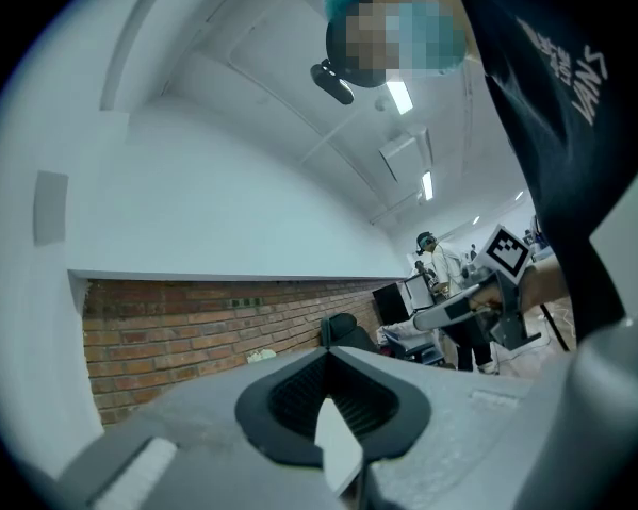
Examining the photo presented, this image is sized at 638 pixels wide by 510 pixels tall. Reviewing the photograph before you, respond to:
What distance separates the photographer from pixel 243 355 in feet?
2.199

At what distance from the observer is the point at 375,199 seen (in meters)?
3.272

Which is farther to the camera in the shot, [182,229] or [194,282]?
[194,282]

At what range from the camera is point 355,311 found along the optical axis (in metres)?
1.600

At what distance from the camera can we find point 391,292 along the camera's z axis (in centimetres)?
175.0

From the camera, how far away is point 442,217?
11.236ft

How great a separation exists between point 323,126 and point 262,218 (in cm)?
167.1

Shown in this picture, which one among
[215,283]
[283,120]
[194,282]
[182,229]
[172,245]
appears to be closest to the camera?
[172,245]

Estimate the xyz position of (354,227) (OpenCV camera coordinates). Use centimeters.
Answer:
(53.2, -42.4, 240.1)

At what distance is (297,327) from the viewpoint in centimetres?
100.0

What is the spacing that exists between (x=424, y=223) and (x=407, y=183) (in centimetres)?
128.9

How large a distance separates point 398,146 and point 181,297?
9.984 feet

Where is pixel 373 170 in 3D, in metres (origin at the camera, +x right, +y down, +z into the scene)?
(0.952, -1.506, 2.622)

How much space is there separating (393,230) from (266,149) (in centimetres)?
380.5

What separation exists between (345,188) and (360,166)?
19.20 inches

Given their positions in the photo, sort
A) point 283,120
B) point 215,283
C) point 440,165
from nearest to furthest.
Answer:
point 215,283 < point 283,120 < point 440,165

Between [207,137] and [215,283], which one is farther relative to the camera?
[207,137]

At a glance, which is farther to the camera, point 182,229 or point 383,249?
point 383,249

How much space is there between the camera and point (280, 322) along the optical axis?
0.927 meters

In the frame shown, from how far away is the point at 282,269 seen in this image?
959mm

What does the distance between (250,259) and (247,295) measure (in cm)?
21.5

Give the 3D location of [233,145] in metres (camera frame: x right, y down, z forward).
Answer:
(-0.739, -0.967, 1.179)

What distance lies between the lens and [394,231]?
424.5 cm
